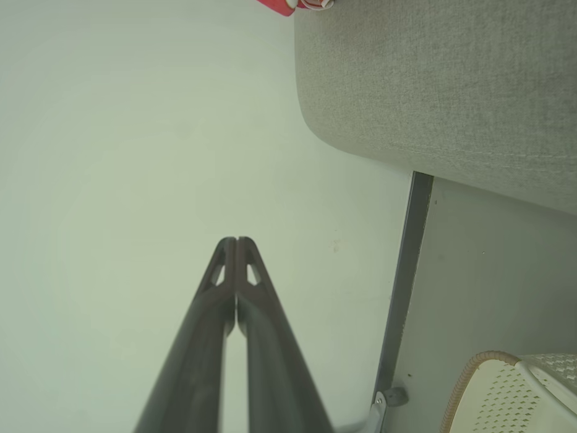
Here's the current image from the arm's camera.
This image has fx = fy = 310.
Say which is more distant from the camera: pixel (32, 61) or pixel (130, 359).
pixel (130, 359)
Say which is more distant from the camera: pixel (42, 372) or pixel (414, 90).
pixel (42, 372)
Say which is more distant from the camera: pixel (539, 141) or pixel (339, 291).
pixel (339, 291)
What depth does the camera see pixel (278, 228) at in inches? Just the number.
25.9
